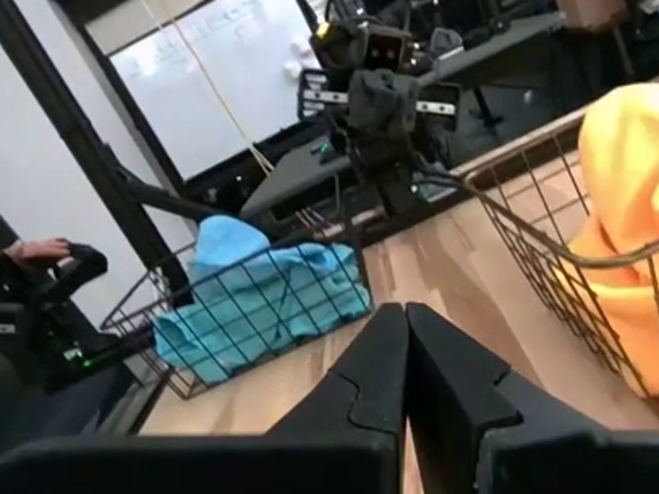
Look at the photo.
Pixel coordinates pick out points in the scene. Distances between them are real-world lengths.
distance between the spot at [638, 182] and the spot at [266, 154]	356.0 centimeters.
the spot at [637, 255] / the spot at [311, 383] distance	35.1 centimeters.
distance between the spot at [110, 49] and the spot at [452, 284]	358.6 centimeters.
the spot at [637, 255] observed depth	21.3 centimeters.
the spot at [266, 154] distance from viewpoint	375.5 centimeters.
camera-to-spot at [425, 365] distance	8.3 centimeters.
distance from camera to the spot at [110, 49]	348.9 centimeters.
